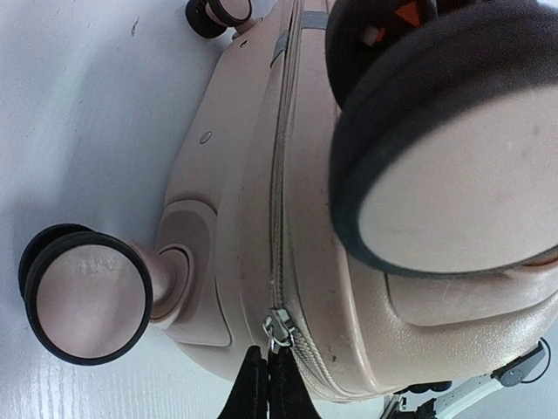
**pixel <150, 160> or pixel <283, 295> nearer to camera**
Between pixel <150, 160> and pixel <283, 295>, the one that comes first in depth is pixel <283, 295>.

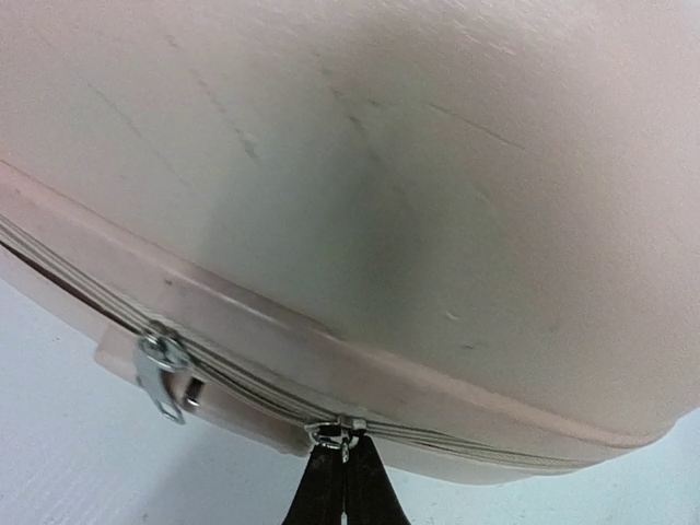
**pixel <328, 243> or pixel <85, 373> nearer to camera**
Between pixel <328, 243> and pixel <85, 373>, the one that comes first in depth is pixel <328, 243>.

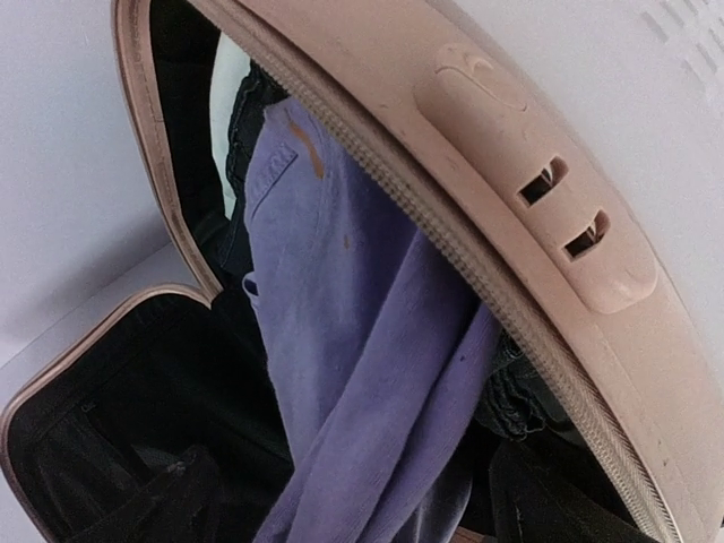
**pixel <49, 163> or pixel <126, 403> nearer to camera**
Between pixel <49, 163> and pixel <126, 403>, the one that comes first in depth is pixel <49, 163>.

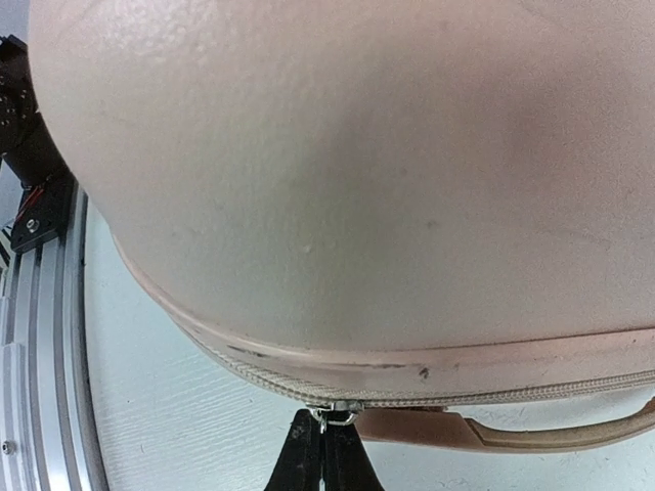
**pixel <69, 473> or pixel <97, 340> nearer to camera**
Between pixel <69, 473> and pixel <97, 340>, the one that comes first in depth is pixel <69, 473>.

